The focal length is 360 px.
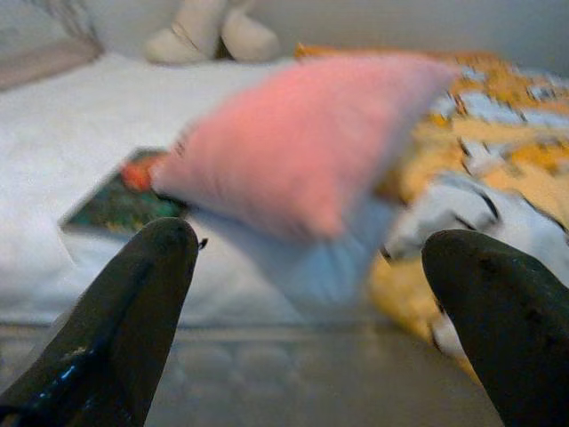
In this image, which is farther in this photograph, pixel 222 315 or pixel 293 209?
pixel 222 315

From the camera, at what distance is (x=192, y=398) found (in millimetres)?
454

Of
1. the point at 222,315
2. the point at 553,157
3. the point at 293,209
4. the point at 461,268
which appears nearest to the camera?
the point at 461,268

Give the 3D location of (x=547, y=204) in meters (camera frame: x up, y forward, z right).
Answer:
(0.005, 0.378, 0.275)

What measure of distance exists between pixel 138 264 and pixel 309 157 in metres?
0.268

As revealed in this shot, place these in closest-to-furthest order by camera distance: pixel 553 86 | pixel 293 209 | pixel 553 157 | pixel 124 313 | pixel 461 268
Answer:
pixel 124 313
pixel 461 268
pixel 293 209
pixel 553 157
pixel 553 86

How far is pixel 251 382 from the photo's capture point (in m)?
0.436

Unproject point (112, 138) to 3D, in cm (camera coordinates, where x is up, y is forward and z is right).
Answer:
(12.9, 65.5, -31.4)

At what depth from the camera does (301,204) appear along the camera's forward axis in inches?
12.16

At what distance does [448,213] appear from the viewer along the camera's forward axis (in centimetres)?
37.7

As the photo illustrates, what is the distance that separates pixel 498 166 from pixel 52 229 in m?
0.549

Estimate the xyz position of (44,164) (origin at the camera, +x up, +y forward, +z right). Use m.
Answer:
(0.071, 0.566, -0.378)

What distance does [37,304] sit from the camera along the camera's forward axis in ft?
1.305

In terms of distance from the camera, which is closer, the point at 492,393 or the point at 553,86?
the point at 492,393

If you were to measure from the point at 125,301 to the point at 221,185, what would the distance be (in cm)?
30.6

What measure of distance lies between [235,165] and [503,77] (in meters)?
0.979

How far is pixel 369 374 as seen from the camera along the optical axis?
425 mm

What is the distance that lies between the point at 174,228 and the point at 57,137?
0.705 metres

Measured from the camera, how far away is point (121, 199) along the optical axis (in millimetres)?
462

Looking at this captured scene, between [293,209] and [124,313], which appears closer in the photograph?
[124,313]

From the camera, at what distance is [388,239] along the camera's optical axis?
387mm

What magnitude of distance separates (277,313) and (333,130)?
20.0cm

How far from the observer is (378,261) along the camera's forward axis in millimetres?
378
